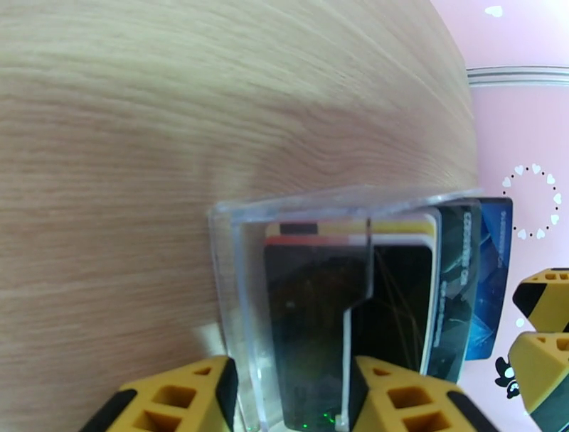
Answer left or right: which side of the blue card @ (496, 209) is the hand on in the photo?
left
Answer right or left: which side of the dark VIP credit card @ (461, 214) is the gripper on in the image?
left
